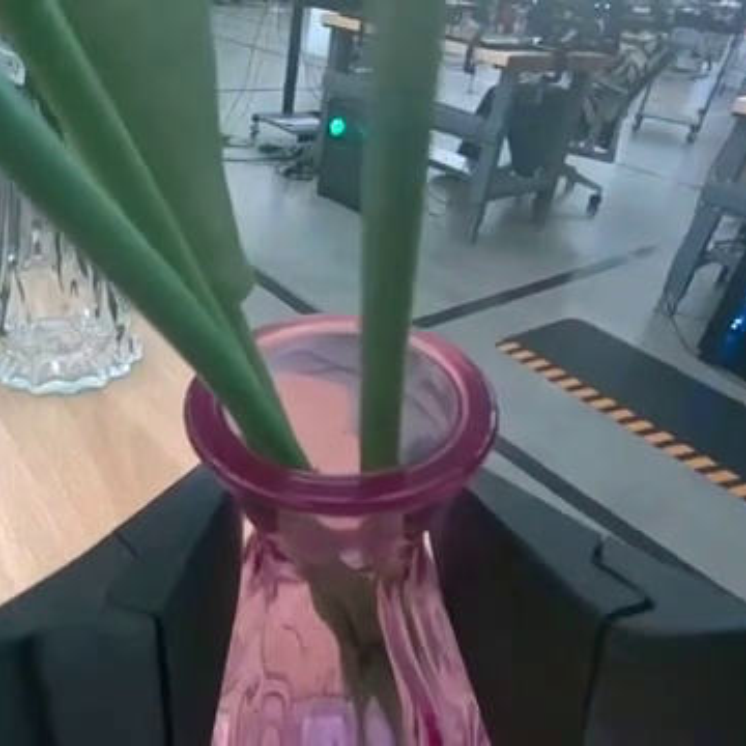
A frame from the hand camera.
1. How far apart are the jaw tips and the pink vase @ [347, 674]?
roughly 0.029 metres
